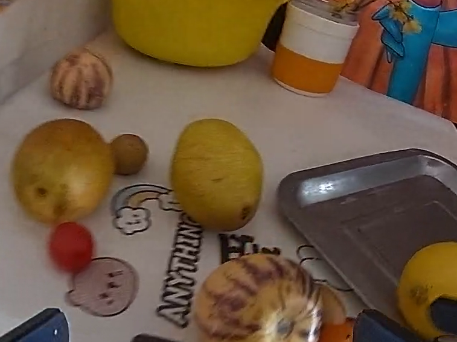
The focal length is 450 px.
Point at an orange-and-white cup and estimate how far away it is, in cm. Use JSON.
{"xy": [313, 49], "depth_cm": 44.4}
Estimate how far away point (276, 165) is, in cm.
33.7
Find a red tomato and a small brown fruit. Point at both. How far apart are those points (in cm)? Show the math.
Red tomato: pixel (72, 245), depth ≈ 19.8 cm
Small brown fruit: pixel (129, 153), depth ≈ 27.0 cm
Gap in the image plane ≈ 5.2 cm
Depth gap = 27.0 − 19.8 = 7.2 cm
Distance = √(gap in the image plane² + depth gap²) = √(5.2² + 7.2²) = 8.9 cm
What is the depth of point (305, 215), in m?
0.270
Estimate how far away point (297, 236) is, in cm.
27.0
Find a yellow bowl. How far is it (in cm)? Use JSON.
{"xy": [188, 19], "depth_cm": 39.5}
